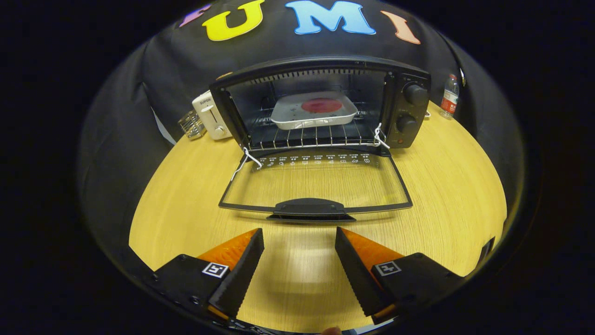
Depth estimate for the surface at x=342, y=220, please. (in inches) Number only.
6.7
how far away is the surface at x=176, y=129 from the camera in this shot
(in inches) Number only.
24.5
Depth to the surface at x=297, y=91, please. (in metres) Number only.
0.392
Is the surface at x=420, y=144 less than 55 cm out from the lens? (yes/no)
yes
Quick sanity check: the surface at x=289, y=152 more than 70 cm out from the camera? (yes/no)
no
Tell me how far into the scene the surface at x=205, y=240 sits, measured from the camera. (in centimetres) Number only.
19.3
